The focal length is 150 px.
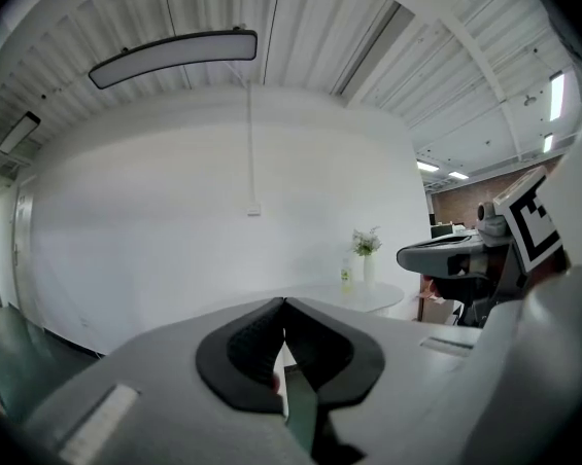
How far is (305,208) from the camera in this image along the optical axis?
116.0cm

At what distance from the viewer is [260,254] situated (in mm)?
1066

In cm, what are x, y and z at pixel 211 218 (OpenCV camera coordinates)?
(-55.0, -9.4, 99.7)

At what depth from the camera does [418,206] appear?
59.09 inches

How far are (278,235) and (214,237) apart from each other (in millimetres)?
448

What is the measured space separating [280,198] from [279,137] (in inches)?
20.82

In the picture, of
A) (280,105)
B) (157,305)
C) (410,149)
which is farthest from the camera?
(410,149)

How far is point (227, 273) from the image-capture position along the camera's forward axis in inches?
39.60

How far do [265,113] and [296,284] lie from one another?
4.720 feet

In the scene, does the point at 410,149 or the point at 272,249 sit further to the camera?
the point at 410,149

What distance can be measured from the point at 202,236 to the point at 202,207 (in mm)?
204

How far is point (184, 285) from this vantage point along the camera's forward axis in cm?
92.8

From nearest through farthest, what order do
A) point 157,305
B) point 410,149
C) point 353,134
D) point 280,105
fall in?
point 157,305 < point 280,105 < point 353,134 < point 410,149

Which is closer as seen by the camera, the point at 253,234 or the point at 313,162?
the point at 253,234

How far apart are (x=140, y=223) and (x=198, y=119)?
0.961 m

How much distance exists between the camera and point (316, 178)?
3.922 feet

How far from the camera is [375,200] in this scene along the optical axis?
1331 mm

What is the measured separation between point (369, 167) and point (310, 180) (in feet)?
2.152

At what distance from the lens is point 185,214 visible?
95.2 cm

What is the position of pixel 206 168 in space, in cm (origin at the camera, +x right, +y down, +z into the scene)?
(-62.1, -47.4, 99.8)

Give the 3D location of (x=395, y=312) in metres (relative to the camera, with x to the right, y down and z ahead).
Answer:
(1.069, 0.824, 1.351)

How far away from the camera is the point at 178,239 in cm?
93.3

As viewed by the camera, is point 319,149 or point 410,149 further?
point 410,149
